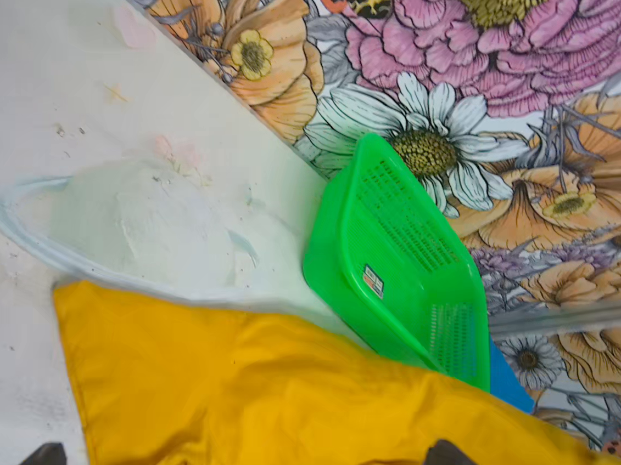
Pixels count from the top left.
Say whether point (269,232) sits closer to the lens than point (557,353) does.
Yes.
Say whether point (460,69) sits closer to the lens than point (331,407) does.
No.
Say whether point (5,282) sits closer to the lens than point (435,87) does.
Yes.
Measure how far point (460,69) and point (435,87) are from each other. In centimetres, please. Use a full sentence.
The distance of point (460,69) from point (435,87) is about 3.2 centimetres.
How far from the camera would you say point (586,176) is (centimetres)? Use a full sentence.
From where the picture was taken, point (586,176) is about 62.2 centimetres away.
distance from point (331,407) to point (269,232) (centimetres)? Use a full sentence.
The Euclidean distance from point (331,407) to point (269,232) measures 21.0 centimetres.
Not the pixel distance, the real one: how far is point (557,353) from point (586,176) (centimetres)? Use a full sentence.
The segment joining point (557,353) and point (586,176) has a length of 45.4 centimetres.
